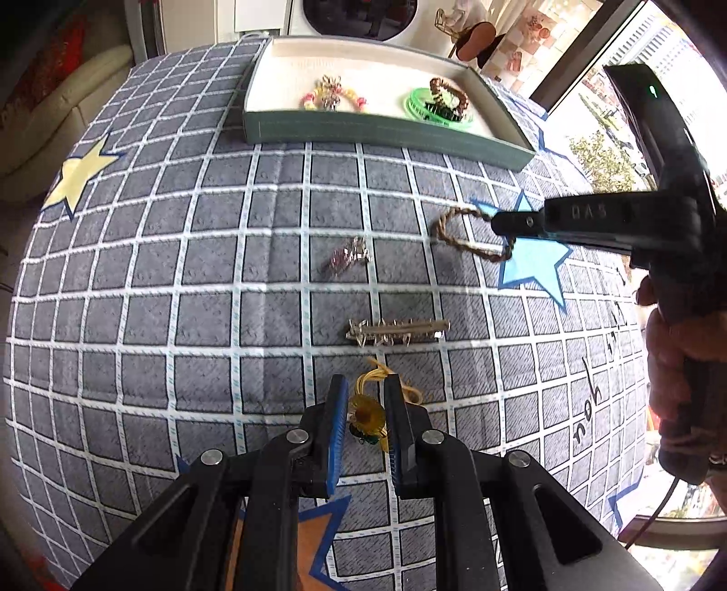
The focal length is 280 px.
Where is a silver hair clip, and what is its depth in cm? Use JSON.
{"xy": [407, 331], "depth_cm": 17.0}
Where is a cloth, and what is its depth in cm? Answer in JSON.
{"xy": [177, 318], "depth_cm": 14.5}
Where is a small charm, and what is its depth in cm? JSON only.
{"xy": [354, 253], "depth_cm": 18.0}
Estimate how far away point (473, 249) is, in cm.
20.6
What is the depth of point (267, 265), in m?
0.168
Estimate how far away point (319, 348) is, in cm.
16.1
